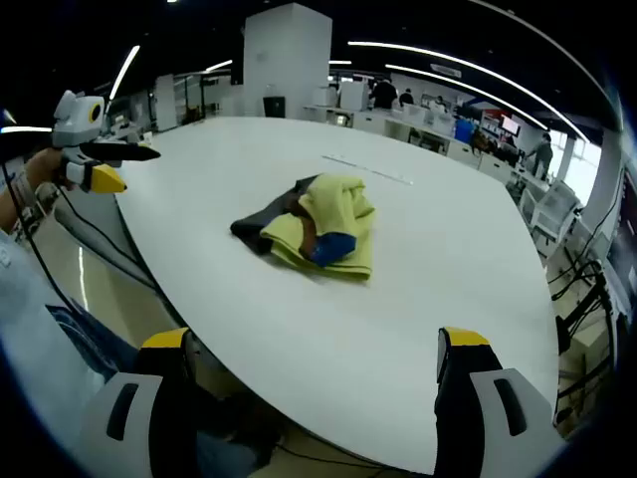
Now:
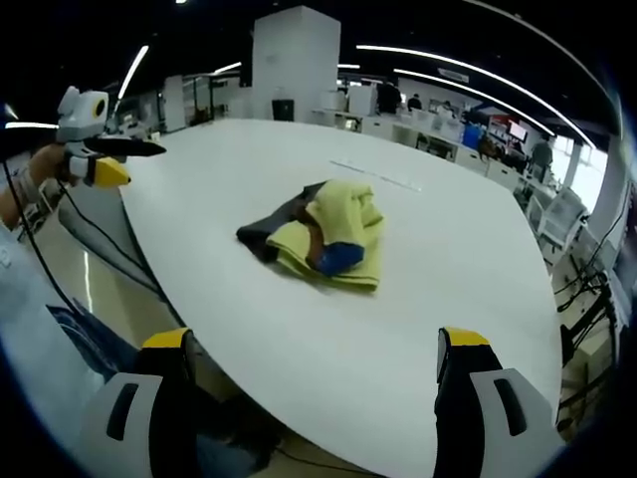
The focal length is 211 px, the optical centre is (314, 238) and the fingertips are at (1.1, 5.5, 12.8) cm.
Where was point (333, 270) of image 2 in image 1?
[327, 260]
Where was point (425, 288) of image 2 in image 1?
[417, 278]
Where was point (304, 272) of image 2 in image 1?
[297, 262]
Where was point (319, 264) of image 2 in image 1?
[313, 255]
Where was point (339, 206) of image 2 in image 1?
[331, 199]
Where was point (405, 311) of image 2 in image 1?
[398, 300]
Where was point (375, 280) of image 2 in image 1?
[368, 269]
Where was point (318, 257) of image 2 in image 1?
[312, 248]
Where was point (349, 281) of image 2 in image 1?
[342, 270]
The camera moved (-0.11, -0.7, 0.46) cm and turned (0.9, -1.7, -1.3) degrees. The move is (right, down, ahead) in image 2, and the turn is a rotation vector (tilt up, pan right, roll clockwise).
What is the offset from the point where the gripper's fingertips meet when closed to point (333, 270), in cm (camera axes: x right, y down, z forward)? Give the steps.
Same point in image 1: (327, 260)
Lens distortion: small
Without the rotation = (327, 260) rotated by (-0.9, 1.7, 1.3) degrees = (333, 264)
Disparity in y = 264 − 270 = -6 px, too small to triangulate
Depth by eye ≈ 25.8 cm
Right of the camera = (x − centre x) × depth ÷ focal length = (333 − 314) × 25.8 ÷ 211 = 2.3 cm
Down from the camera = (y − centre y) × depth ÷ focal length = (270 − 238) × 25.8 ÷ 211 = 3.9 cm
From the fingertips = (right, down, depth) − fingertips = (2.3, 3.9, 25.8) − (1.1, 5.5, 12.8) = (1.2, -1.6, 13.0) cm
If I closed now, would that point be between the fingertips? no
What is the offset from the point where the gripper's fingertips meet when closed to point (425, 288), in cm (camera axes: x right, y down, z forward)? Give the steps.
Same point in image 1: (417, 278)
Lens distortion: too large to triangulate
Depth by eye ≈ 26.6 cm
Right of the camera ≈ 15.8 cm
Down from the camera ≈ 7.1 cm
From the fingertips = (right, down, depth) − fingertips = (15.8, 7.1, 26.6) − (1.1, 5.5, 12.8) = (14.7, 1.6, 13.8) cm
If I closed now, would that point be between the fingertips? no
